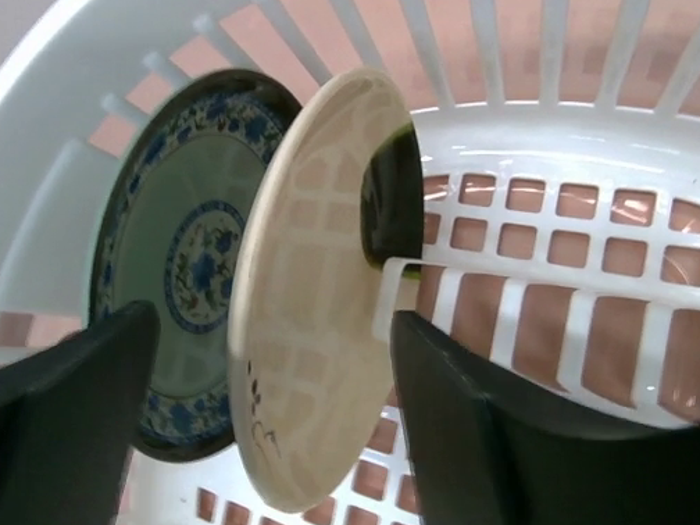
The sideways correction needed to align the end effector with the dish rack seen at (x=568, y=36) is 10 centimetres right.
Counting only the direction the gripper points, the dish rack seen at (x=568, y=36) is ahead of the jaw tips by 9 centimetres.
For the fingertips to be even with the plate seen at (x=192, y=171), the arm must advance 7 centimetres.
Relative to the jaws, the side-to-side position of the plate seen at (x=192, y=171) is 3 centimetres left.
